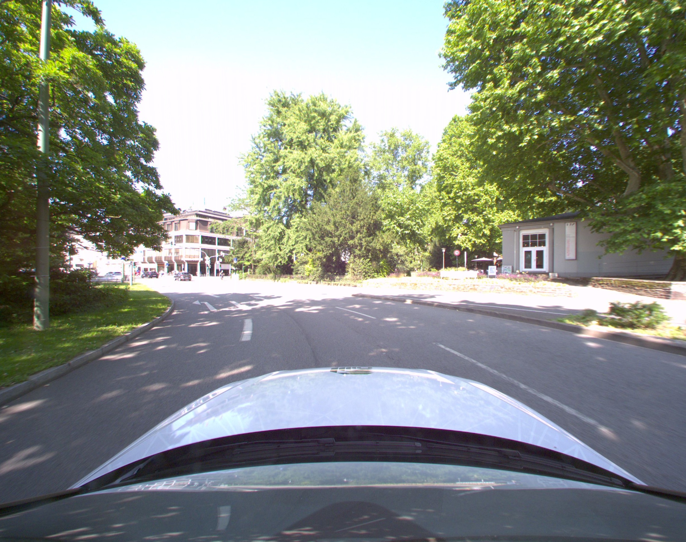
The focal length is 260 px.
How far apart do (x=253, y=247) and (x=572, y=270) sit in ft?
130

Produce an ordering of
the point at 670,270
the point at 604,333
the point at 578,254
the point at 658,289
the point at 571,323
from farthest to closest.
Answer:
1. the point at 578,254
2. the point at 670,270
3. the point at 658,289
4. the point at 571,323
5. the point at 604,333

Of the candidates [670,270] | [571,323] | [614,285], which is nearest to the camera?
[571,323]

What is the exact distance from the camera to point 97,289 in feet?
32.1

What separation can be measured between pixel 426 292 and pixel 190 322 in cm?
1296

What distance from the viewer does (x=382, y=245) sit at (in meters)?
23.2

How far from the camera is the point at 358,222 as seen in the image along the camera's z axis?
22.7m

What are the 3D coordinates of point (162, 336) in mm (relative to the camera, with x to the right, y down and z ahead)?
(-4548, 1621, 6309)

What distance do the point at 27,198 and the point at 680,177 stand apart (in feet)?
88.7

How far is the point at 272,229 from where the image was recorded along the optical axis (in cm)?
3122

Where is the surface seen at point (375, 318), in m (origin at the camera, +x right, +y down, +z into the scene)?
(0.84, 1.49, 7.87)

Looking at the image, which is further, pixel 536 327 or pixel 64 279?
pixel 64 279

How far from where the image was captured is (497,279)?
595 inches

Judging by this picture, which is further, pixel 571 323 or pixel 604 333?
pixel 571 323

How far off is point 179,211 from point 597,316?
14559mm

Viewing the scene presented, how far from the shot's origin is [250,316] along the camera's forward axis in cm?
887

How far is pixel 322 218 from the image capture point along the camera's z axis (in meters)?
24.4

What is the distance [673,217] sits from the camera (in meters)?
13.7

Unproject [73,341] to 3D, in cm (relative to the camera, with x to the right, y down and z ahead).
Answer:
(-557, 145, 521)

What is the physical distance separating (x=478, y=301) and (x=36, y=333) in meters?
13.8

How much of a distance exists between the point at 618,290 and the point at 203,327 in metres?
20.0

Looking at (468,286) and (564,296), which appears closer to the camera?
(564,296)

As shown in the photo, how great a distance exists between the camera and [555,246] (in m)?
22.3
